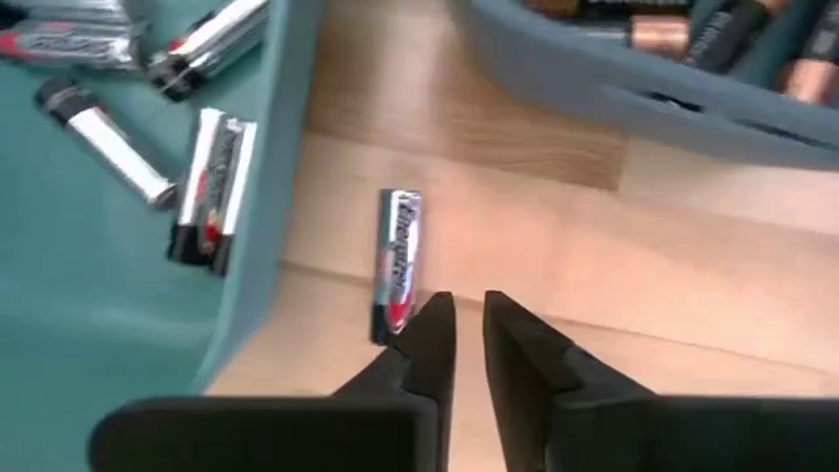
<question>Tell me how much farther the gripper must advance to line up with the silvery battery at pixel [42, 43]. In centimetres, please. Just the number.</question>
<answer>4.7</answer>
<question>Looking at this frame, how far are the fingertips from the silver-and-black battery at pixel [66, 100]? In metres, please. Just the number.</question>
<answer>0.138</answer>
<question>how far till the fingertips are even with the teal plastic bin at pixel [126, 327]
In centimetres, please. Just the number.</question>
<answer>3.1</answer>
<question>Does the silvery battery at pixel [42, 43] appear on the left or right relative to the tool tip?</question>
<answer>left</answer>
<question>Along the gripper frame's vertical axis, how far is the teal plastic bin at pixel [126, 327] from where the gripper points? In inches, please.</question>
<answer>down 1.0</answer>
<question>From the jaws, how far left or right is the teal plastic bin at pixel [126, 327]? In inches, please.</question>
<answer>left 4.5</answer>
